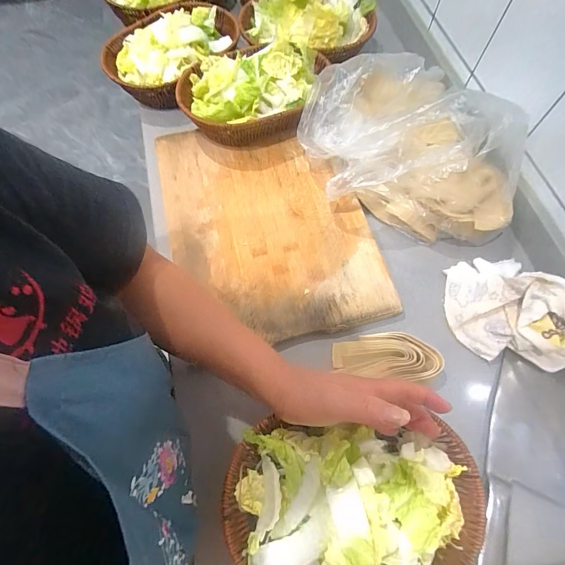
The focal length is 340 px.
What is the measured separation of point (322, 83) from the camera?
49.0 centimetres

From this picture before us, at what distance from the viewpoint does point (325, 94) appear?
484mm

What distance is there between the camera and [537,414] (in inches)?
16.01

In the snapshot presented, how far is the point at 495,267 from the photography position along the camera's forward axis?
0.456 m

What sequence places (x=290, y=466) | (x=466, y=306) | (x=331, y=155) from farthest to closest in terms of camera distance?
(x=331, y=155) → (x=466, y=306) → (x=290, y=466)

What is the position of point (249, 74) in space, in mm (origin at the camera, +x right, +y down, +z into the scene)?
(-48, -306, 504)

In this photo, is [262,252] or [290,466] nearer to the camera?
[290,466]

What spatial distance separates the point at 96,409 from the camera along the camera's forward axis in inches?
7.92

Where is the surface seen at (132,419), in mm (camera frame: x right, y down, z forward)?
(-102, 93, 233)

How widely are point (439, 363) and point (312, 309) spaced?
162 mm

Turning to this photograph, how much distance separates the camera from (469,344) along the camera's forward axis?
0.434 m

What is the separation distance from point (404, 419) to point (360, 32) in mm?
679

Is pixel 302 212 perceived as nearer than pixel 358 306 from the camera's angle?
No

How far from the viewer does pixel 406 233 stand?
0.497m

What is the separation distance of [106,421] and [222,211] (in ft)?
1.196

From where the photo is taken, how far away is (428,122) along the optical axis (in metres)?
0.410

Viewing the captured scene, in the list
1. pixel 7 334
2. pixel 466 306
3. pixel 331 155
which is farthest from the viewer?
pixel 331 155

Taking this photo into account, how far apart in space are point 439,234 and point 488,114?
0.156 m

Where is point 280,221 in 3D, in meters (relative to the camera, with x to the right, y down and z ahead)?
(-0.003, -0.089, 0.502)

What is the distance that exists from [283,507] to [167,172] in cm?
48.5

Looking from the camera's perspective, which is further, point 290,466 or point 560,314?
point 560,314

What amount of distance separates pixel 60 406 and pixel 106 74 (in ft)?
1.982

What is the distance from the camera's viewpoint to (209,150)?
557 mm
